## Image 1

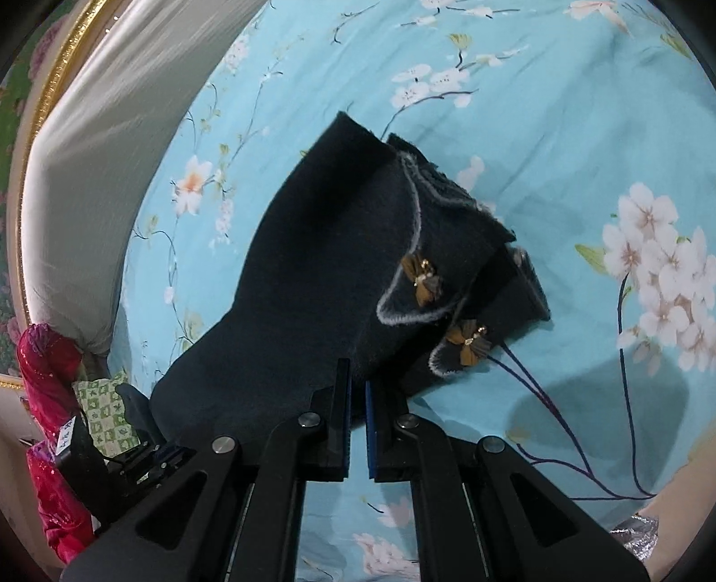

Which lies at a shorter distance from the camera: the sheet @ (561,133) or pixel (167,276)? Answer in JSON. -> {"result": "sheet @ (561,133)"}
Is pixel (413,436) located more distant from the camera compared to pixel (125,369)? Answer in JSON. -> {"result": false}
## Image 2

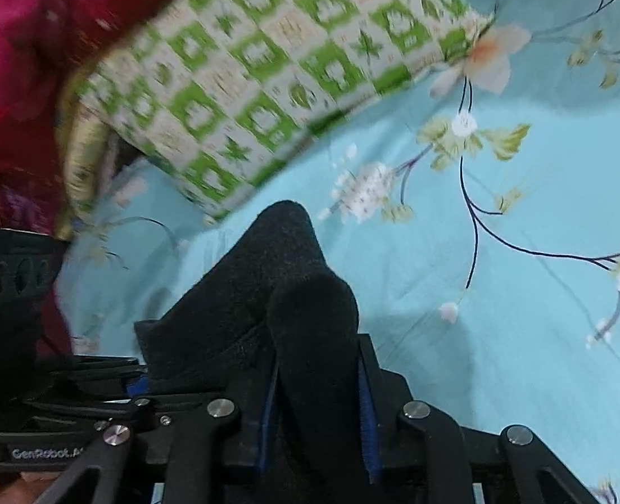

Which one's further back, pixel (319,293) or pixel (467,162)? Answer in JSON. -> {"result": "pixel (467,162)"}
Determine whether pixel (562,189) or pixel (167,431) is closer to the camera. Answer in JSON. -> {"result": "pixel (167,431)"}
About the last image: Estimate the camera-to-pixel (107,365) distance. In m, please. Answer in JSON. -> {"result_m": 0.174}
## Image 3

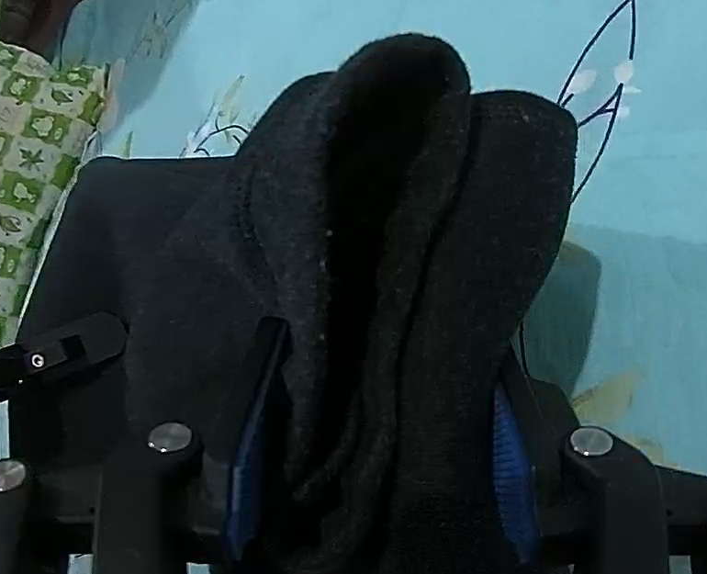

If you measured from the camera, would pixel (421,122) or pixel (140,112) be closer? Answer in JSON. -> {"result": "pixel (421,122)"}
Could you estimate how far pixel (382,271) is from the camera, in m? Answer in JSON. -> {"result_m": 0.099}
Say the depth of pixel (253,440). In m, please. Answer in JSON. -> {"result_m": 0.085}
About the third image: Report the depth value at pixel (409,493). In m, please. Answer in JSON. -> {"result_m": 0.096}
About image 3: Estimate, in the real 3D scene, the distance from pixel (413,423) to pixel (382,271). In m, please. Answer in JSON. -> {"result_m": 0.027}
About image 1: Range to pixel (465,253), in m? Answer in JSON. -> {"result_m": 0.080}
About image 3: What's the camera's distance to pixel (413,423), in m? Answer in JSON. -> {"result_m": 0.096}
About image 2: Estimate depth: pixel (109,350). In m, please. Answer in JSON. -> {"result_m": 0.343}
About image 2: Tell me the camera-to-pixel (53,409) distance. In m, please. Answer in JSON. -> {"result_m": 0.108}
